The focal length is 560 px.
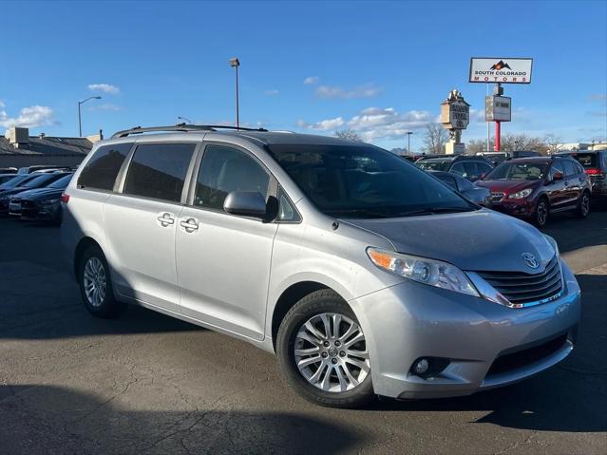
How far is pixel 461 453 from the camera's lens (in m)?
3.16

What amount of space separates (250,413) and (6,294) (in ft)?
15.9

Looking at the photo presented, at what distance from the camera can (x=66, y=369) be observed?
4.52 metres

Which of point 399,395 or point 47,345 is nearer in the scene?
point 399,395

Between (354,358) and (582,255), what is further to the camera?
(582,255)

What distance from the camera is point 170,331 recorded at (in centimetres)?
546

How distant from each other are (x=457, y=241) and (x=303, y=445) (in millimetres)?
1573

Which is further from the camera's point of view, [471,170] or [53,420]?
[471,170]

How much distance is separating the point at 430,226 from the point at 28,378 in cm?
329

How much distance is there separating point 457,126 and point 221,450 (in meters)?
51.7

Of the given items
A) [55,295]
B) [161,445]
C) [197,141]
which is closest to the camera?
[161,445]

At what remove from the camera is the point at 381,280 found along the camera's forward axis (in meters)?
3.31

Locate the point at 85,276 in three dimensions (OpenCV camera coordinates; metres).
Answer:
(-2.34, 0.53, 5.96)

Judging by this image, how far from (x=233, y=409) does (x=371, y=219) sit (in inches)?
62.5

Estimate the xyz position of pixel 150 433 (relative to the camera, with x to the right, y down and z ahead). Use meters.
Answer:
(-0.94, 1.27, 3.41)

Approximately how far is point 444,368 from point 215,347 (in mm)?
2351

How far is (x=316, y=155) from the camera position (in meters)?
4.51

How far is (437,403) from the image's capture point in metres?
3.81

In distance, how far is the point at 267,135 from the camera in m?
4.74

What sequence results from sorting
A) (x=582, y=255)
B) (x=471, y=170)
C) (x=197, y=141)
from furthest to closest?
(x=471, y=170) → (x=582, y=255) → (x=197, y=141)

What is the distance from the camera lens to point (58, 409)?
3762mm

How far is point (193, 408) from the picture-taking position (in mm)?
3757

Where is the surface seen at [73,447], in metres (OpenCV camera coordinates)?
(-1.34, 1.28, 3.23)
